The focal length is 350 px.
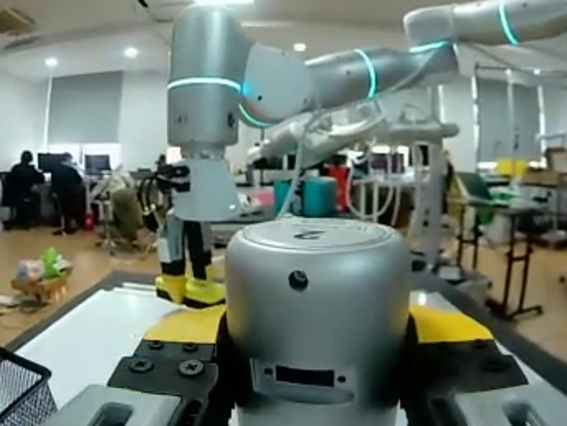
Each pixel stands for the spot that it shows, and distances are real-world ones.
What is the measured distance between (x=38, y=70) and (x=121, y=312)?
19.047ft

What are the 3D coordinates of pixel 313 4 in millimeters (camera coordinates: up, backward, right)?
(2143, -3137, 267)

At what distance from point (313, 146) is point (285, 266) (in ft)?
5.208

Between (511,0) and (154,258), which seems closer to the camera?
(511,0)

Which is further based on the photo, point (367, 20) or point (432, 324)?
point (367, 20)

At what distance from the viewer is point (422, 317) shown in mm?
92

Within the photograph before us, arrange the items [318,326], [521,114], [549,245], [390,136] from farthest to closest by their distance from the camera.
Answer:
[521,114] > [549,245] > [390,136] > [318,326]

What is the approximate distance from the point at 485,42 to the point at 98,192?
169.44 inches

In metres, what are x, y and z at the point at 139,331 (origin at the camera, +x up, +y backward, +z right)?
(-0.167, -0.437, -0.199)

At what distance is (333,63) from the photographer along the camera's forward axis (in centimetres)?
53.8

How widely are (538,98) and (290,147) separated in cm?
444.2

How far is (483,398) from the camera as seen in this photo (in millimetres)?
55

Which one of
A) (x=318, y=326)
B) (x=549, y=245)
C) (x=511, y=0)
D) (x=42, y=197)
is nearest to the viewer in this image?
(x=318, y=326)

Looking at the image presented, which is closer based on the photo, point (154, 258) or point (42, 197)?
point (154, 258)

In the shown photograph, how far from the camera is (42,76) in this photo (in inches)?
177.01

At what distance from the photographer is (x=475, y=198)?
85.80 inches

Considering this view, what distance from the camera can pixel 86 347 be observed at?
1.215 feet

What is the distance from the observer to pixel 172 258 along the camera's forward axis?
45.1cm

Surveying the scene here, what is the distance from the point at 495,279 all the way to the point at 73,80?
239.25 inches

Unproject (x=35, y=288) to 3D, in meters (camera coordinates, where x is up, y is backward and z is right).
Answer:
(-0.597, -1.976, -1.747)

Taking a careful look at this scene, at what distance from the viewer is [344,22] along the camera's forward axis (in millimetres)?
3573

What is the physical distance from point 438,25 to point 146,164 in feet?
16.156

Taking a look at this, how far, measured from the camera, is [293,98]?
482 mm
